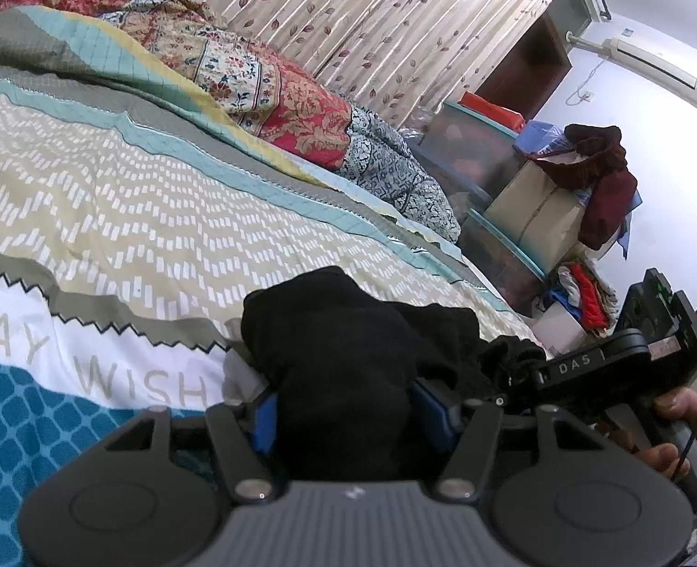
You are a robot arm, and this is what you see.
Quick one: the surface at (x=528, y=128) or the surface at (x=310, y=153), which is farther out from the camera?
surface at (x=528, y=128)
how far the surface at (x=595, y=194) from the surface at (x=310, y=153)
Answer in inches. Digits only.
32.9
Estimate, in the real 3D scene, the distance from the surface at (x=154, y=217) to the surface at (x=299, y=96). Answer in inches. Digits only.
21.3
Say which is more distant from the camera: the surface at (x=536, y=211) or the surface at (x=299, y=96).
surface at (x=536, y=211)
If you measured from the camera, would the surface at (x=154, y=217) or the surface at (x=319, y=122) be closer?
surface at (x=154, y=217)
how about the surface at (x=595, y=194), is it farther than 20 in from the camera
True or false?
true
